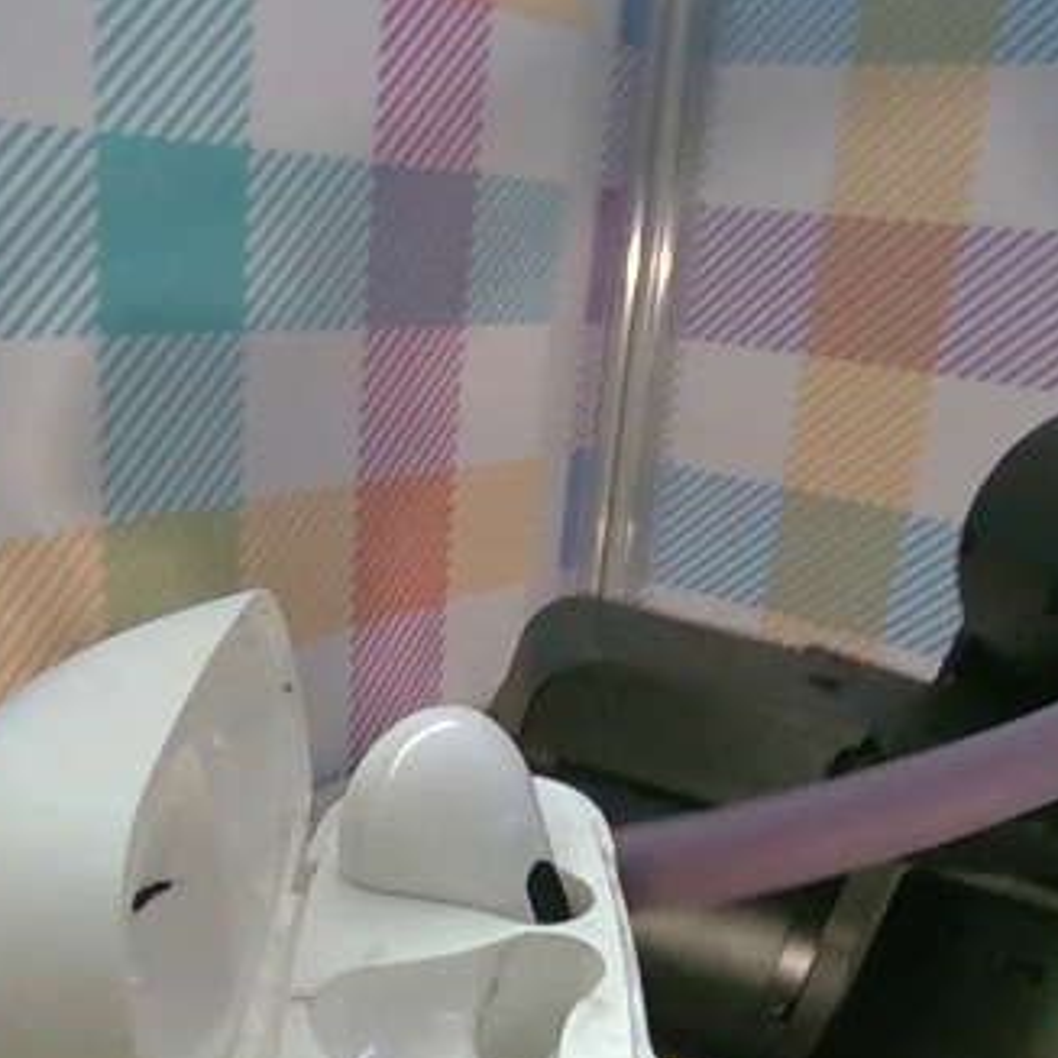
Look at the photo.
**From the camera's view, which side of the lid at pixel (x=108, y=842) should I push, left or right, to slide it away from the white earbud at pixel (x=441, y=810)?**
Right.

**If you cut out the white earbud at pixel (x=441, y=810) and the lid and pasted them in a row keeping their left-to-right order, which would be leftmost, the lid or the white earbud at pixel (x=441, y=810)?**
The lid.

